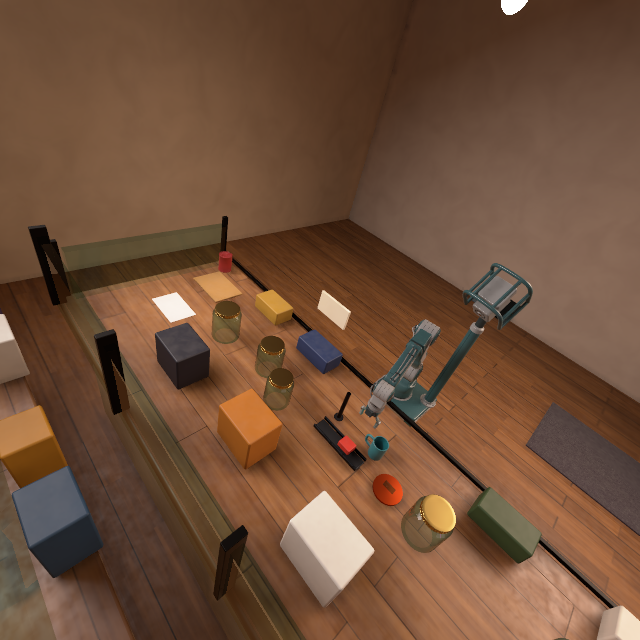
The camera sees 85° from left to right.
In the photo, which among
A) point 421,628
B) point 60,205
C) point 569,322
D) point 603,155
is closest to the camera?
point 421,628

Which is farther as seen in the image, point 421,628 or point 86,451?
point 86,451

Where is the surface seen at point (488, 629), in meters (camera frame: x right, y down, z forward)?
(0.528, 0.970, 1.098)

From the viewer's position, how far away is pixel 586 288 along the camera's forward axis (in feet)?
12.501

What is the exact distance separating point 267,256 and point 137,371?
3.004m

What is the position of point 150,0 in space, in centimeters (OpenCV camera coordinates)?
(-125.0, -235.6, 258.2)

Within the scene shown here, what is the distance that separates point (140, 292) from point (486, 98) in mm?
4197

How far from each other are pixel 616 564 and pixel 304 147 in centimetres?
480.9

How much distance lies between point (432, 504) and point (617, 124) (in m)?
3.984

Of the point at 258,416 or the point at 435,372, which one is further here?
the point at 435,372

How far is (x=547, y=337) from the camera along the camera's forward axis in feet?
13.916

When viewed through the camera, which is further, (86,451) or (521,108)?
(521,108)

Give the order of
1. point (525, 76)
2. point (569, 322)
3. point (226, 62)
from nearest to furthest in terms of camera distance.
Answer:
point (226, 62), point (525, 76), point (569, 322)

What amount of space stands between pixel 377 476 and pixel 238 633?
2.796 ft

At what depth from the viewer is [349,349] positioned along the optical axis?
338.3 centimetres

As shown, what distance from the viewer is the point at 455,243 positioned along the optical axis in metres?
4.694

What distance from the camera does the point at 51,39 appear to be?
7.746ft

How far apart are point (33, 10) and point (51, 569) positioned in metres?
3.140

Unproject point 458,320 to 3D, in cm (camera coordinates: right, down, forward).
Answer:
(167.2, 0.6, 422.8)

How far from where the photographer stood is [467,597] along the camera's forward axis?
1152 mm

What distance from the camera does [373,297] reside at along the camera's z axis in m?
4.187

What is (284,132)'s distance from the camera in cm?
403.2

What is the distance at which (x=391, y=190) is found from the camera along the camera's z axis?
16.840ft
